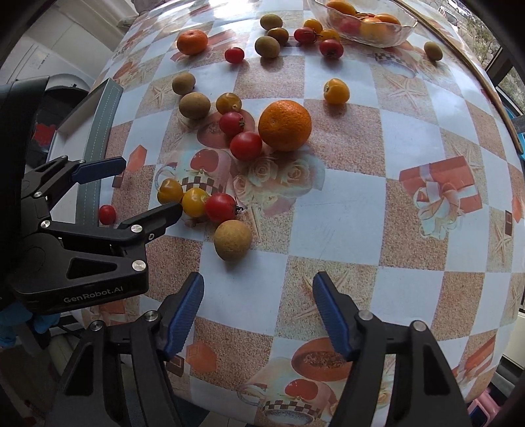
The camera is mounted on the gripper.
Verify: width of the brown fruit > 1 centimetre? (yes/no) yes
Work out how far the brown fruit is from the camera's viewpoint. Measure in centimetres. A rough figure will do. 12 centimetres
